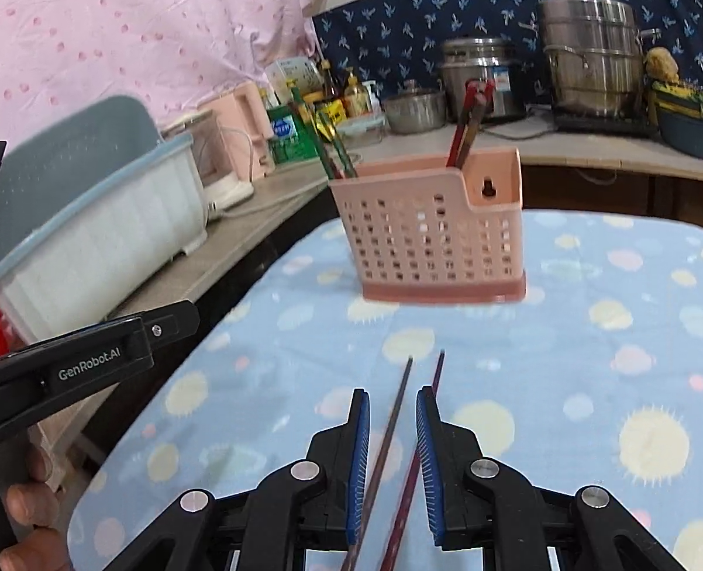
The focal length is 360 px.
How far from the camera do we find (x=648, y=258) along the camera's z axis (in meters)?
0.329

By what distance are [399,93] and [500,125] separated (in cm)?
30.2

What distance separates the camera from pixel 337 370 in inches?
13.44

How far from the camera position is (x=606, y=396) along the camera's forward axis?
22.0cm

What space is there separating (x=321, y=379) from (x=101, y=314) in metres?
0.343

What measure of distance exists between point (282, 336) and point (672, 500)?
408 millimetres

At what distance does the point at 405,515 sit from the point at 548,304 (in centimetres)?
24.6

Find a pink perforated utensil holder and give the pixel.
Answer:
(430, 238)

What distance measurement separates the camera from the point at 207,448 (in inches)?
11.88

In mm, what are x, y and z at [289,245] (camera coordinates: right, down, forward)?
(-119, -78, 692)

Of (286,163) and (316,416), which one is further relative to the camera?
(286,163)

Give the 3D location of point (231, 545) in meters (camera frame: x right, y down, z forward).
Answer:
(-0.028, 0.055, 0.061)

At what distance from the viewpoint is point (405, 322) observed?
14.50 inches

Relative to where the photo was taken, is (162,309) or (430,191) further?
(430,191)

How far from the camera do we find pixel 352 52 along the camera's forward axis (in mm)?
1199

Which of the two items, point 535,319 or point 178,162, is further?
point 178,162

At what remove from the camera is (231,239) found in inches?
21.91

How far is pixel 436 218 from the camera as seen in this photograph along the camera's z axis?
327mm
